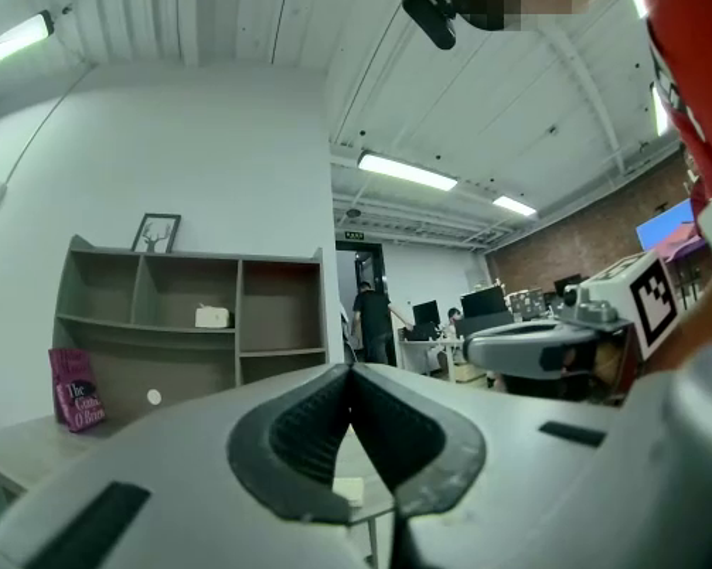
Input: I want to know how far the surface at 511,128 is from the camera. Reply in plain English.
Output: 1.66 metres from the camera.
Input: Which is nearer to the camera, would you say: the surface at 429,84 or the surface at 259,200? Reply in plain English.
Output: The surface at 259,200.
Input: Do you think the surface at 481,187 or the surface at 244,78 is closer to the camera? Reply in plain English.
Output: The surface at 244,78 is in front.
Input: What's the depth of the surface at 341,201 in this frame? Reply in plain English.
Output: Somewhere near 2.67 metres.
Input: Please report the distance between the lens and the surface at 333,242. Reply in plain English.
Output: It's 0.86 metres away.
